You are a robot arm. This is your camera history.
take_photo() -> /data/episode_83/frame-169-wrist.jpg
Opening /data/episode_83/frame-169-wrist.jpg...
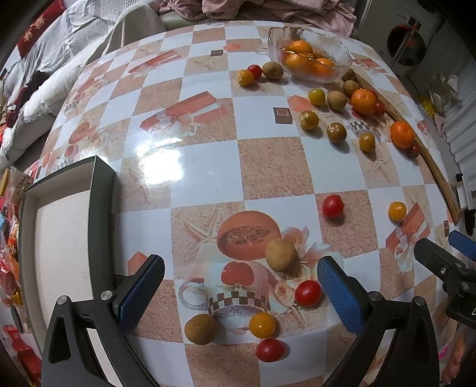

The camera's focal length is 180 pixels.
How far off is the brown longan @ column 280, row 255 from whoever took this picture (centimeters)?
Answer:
13
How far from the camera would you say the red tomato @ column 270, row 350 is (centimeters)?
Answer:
11
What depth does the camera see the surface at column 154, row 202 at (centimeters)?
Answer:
16
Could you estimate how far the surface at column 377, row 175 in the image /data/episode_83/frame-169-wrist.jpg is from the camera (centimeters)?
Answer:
17
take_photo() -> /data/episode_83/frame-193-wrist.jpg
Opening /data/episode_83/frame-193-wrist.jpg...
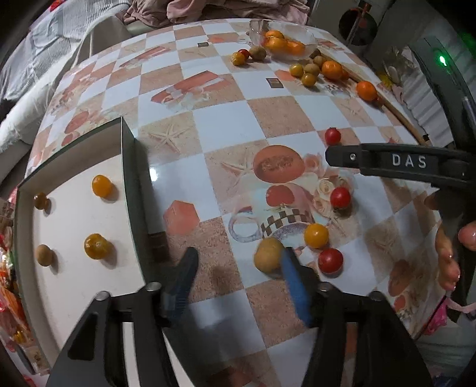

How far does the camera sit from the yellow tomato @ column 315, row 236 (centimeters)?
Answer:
14
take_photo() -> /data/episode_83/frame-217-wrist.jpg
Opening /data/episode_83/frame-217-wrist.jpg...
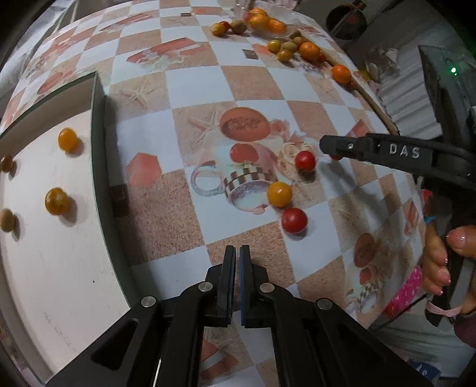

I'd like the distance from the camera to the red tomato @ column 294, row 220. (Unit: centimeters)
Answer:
14
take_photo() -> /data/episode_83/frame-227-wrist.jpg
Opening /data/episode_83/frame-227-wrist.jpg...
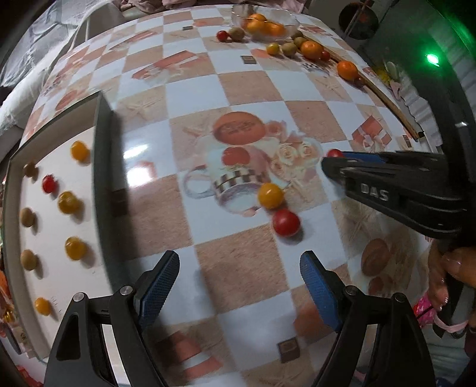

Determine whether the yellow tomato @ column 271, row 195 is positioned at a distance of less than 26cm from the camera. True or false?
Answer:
True
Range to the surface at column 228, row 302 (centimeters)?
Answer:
13
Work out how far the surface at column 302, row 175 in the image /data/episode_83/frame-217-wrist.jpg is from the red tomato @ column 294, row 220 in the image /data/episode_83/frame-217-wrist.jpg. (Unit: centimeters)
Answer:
6
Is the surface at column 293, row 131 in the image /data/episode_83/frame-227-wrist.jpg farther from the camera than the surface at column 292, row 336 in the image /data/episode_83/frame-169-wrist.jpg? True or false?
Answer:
True
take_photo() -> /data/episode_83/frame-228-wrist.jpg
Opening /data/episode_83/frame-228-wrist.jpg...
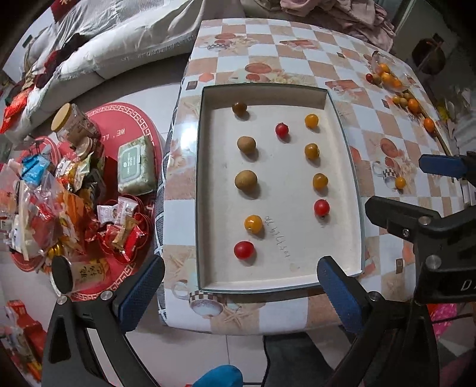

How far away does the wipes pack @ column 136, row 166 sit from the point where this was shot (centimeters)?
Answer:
40
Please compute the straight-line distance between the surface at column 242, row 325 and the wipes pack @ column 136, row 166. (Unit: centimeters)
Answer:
41
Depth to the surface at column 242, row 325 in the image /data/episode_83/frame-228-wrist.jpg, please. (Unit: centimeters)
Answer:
21
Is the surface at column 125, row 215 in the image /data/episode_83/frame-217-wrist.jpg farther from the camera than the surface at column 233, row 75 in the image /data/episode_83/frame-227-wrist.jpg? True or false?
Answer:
False
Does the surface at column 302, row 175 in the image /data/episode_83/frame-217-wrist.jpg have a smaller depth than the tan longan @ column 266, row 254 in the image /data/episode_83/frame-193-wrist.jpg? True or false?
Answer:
False
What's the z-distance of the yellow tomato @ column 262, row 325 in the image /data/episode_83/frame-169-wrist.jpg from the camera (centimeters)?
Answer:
12
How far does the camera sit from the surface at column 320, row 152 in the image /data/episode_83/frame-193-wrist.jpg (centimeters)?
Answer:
18
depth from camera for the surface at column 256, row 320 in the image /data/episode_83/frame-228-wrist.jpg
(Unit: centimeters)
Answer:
21
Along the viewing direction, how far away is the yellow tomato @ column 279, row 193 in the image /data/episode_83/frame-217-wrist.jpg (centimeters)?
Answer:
15
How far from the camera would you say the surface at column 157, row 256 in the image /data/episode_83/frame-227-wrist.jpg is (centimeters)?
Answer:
14
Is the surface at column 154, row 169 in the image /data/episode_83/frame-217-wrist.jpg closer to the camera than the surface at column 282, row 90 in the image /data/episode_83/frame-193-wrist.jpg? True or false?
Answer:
True
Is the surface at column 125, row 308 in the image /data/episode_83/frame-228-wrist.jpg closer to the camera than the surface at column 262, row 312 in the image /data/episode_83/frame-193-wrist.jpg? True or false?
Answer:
True
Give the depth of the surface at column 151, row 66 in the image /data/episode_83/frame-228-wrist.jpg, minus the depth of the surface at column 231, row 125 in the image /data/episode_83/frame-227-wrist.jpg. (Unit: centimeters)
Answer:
82
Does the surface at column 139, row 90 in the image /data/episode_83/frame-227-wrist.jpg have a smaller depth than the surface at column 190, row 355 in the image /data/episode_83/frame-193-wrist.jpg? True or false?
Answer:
False
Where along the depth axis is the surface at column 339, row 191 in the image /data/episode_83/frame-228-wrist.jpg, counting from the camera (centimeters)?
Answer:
24
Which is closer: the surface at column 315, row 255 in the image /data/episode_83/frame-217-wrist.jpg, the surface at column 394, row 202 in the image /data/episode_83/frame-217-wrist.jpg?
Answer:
surface at column 315, row 255 in the image /data/episode_83/frame-217-wrist.jpg
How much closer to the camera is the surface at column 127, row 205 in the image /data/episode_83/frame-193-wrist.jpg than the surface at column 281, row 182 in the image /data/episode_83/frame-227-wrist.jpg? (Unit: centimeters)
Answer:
5
